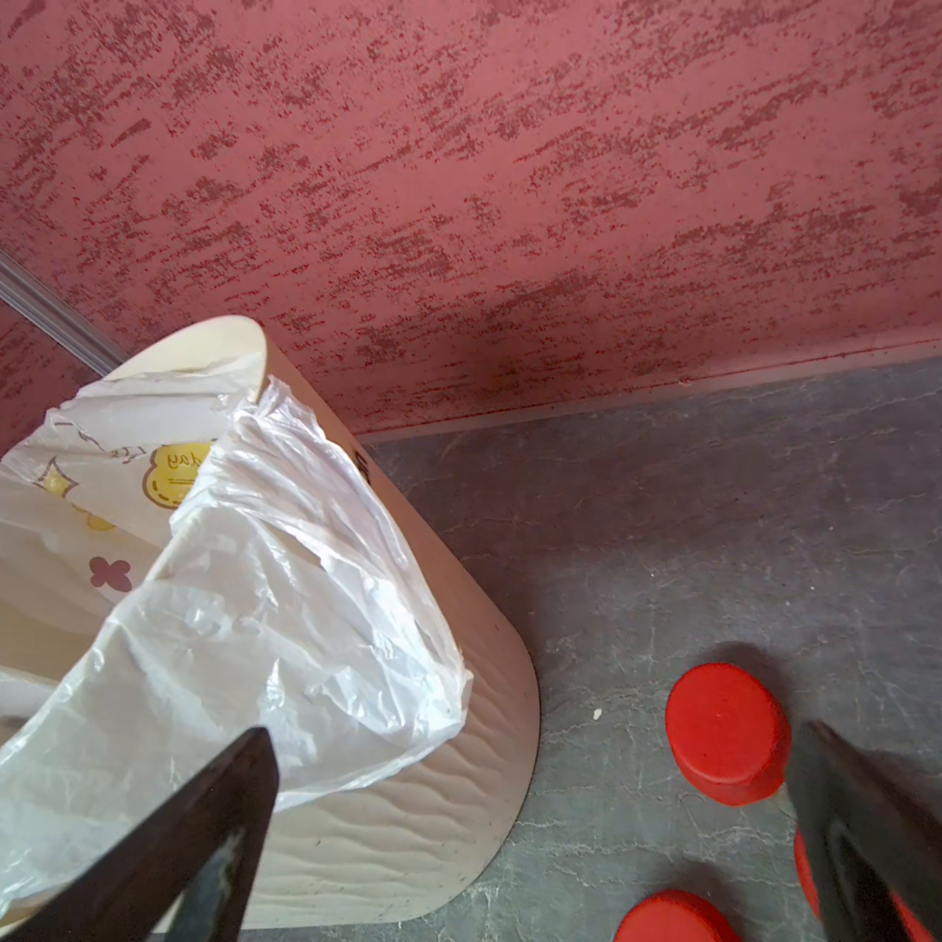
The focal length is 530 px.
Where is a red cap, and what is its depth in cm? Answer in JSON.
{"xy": [727, 724], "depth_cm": 30.7}
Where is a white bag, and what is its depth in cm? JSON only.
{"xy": [277, 626], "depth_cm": 17.4}
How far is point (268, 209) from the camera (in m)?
0.499
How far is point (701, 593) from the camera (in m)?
0.390
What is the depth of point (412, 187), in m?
0.446
